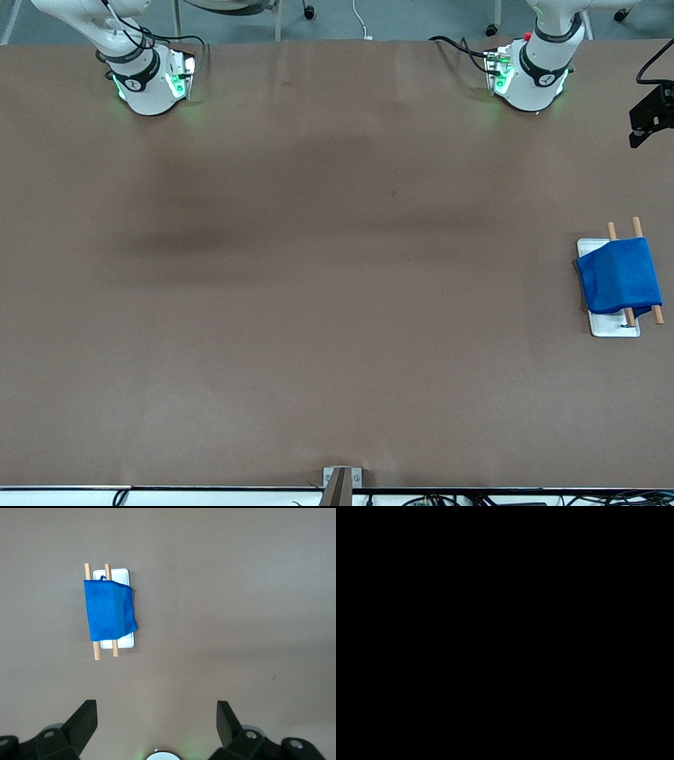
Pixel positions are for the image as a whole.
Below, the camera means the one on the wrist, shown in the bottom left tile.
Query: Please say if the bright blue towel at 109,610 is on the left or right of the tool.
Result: My answer: left.
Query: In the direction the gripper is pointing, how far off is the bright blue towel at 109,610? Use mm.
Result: Estimated 362 mm.
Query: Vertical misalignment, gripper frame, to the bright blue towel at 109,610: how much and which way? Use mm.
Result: Approximately 96 mm up.
